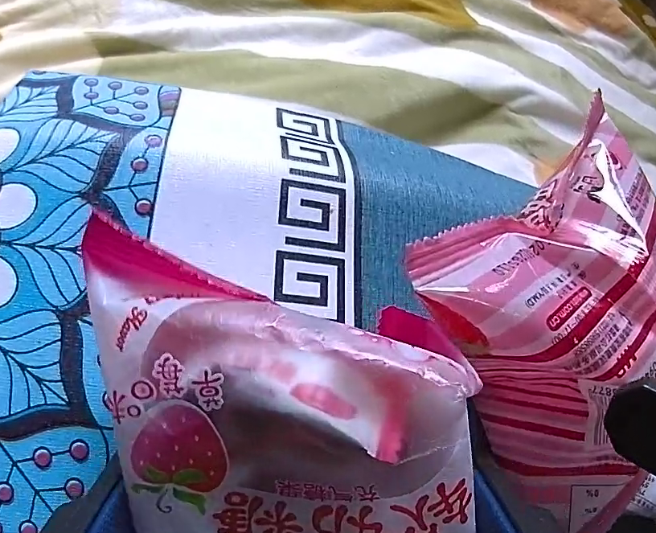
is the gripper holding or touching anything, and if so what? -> looks like a pink and white candy bag
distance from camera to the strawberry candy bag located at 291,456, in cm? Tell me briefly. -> About 8.4cm from the camera.
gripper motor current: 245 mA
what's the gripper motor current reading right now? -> the gripper motor current is 245 mA.
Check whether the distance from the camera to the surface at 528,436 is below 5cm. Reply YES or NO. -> NO.
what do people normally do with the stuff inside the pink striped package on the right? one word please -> eat
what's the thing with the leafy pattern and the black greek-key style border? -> a blue and white patterned box or board
